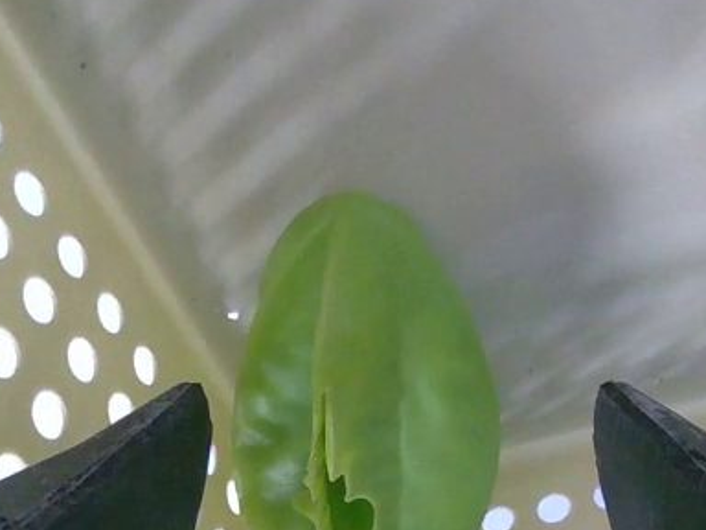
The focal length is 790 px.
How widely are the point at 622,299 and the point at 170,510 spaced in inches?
4.69

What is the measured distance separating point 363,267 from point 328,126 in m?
0.033

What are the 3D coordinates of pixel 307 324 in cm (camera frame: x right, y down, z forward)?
(-0.8, 1.2, 15.3)

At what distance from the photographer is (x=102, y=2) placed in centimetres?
16.0

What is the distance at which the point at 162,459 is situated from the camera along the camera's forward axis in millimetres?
119

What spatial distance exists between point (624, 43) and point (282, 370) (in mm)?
94

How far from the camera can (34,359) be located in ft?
0.481

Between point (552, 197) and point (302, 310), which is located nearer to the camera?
point (302, 310)

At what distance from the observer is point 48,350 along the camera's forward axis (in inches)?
5.96

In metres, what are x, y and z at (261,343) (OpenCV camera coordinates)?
(-0.018, 0.016, 0.159)

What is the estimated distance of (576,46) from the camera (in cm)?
15.7

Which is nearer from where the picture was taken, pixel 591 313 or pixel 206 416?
pixel 206 416

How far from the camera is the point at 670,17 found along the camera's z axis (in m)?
0.153

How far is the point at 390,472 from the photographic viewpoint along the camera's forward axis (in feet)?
0.506

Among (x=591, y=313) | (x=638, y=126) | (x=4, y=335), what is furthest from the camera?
(x=591, y=313)

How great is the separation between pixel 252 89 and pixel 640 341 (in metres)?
0.112

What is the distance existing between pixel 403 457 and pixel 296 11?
9.0 cm

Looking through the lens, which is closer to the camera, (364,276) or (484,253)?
(364,276)

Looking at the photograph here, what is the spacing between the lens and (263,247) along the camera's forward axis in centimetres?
18.8

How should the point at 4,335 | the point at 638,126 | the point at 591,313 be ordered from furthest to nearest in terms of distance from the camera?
1. the point at 591,313
2. the point at 638,126
3. the point at 4,335

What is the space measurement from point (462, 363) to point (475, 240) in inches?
1.30

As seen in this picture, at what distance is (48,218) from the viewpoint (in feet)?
0.532

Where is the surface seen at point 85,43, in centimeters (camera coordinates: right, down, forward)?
(-5.3, -4.4, 16.4)
